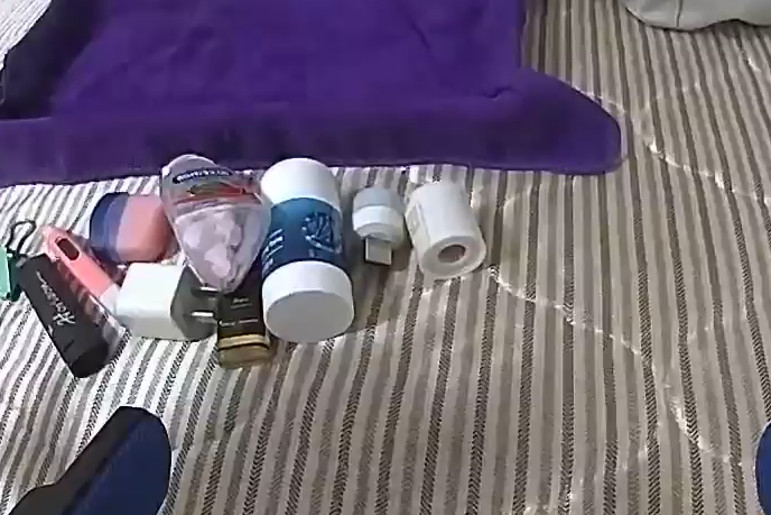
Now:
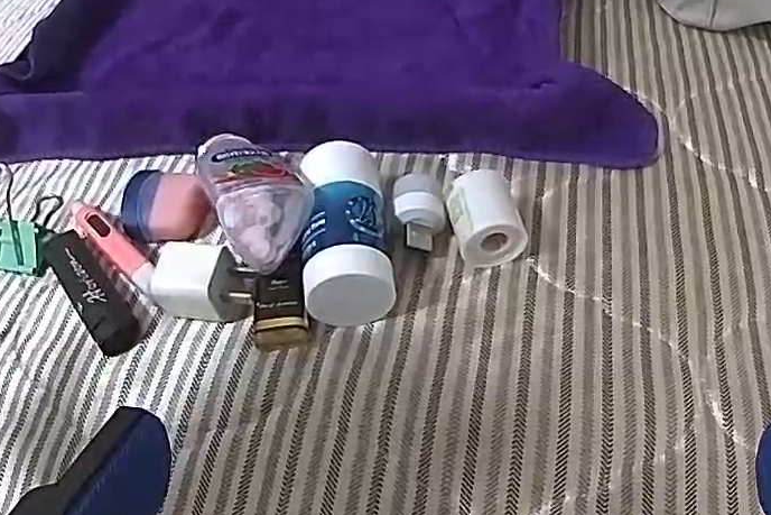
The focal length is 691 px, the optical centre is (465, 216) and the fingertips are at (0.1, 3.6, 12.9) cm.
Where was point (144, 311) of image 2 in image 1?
[112, 332]
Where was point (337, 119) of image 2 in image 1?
[300, 135]
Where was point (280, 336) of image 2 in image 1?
[242, 353]
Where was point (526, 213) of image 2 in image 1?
[486, 223]
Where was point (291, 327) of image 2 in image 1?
[253, 344]
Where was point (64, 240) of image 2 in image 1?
[36, 264]
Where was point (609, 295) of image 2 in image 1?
[570, 302]
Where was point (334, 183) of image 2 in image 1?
[291, 200]
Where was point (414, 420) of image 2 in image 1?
[373, 434]
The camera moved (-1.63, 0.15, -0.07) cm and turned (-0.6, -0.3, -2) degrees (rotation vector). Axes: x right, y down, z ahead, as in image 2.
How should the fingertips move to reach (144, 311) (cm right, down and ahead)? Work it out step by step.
Same point in image 1: (112, 332)
Lens distortion: too large to triangulate
Depth ≈ 28.1 cm
Right of the camera ≈ -14.3 cm
Down from the camera ≈ 4.2 cm
Offset = (right, down, depth) - fingertips = (-14.3, 4.2, 28.1) - (0.1, 3.6, 12.9) = (-14.4, 0.6, 15.2) cm
Is that point where the fingertips would close? no
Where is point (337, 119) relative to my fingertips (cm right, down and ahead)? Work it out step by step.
Same point in image 1: (300, 135)
Lens distortion: too large to triangulate
Depth ≈ 32.5 cm
Right of the camera = (x - centre x) * depth / focal length = (337 - 465) * 32.5 / 691 = -6.0 cm
Down from the camera = (y - centre y) * depth / focal length = (119 - 216) * 32.5 / 691 = -4.6 cm
Offset = (right, down, depth) - fingertips = (-6.0, -4.6, 32.5) - (0.1, 3.6, 12.9) = (-6.1, -8.2, 19.6) cm
Is that point where the fingertips would close? no
